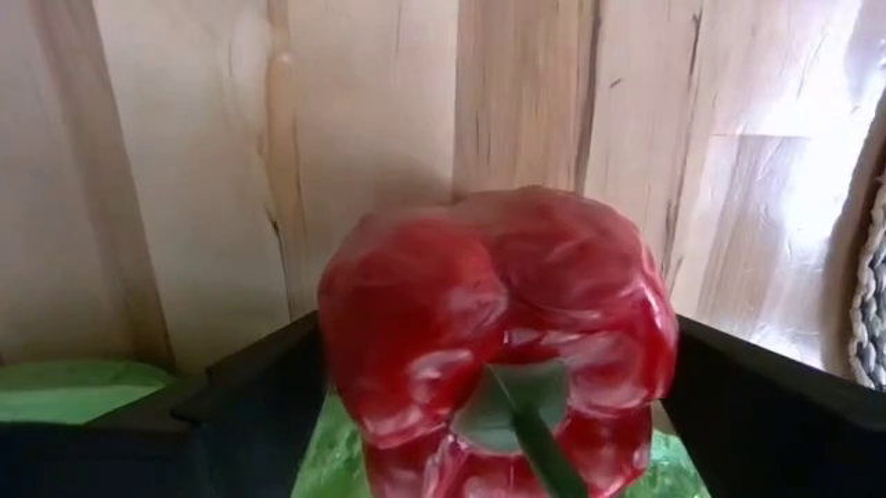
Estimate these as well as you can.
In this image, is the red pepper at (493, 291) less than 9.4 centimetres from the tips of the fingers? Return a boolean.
true
